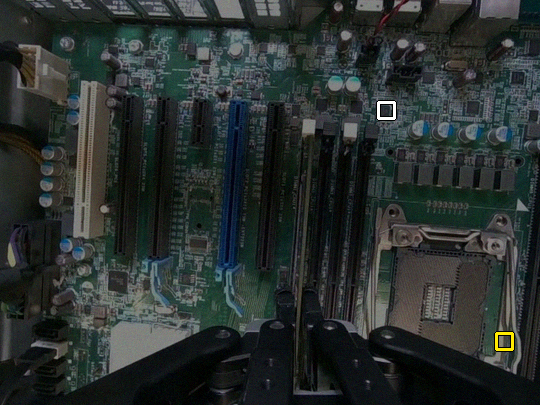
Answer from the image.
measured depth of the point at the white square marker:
17.7 centimeters
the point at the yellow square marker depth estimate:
17.6 centimeters
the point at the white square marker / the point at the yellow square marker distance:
13.9 centimeters
